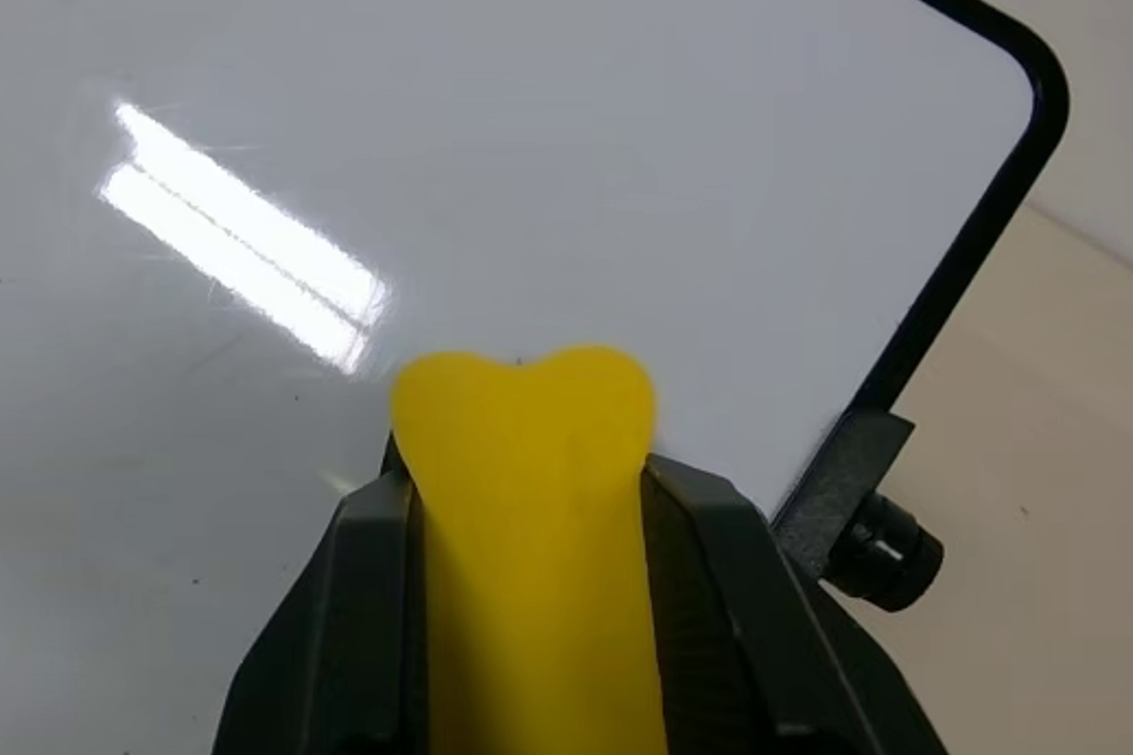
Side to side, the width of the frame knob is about 13 mm.
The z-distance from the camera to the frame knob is 108 mm.
